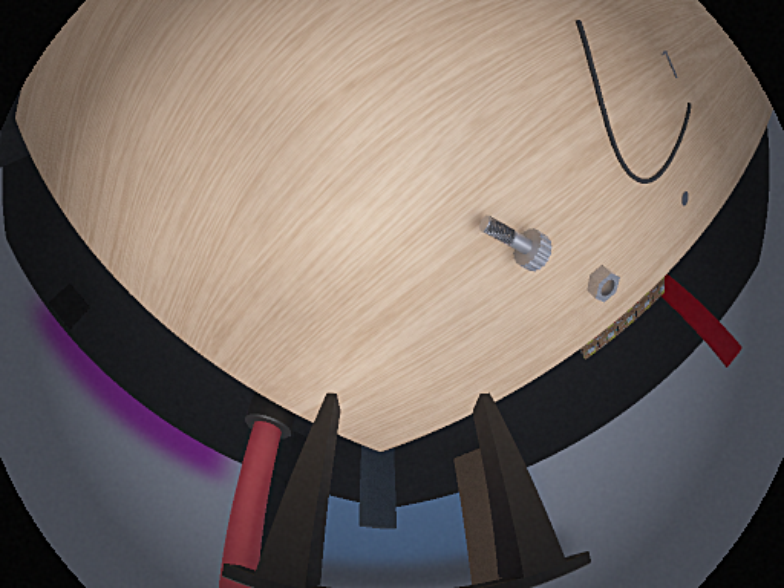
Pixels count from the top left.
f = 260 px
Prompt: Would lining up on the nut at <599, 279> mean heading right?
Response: Yes.

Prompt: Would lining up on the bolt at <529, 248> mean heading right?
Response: Yes.

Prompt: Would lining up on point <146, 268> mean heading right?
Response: No.

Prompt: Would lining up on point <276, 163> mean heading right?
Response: No.

